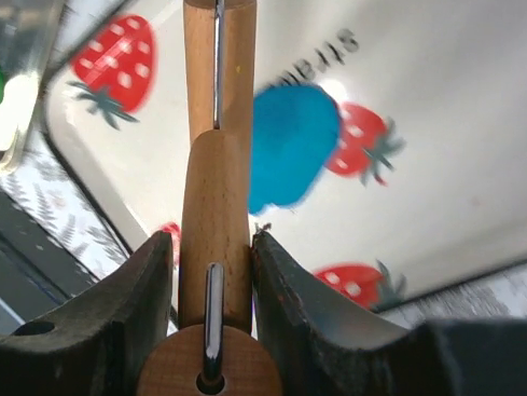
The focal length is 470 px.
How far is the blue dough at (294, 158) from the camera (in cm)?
31.7
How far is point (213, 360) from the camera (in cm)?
9.3
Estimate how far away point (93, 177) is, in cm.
38.1
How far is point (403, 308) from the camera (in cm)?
31.9
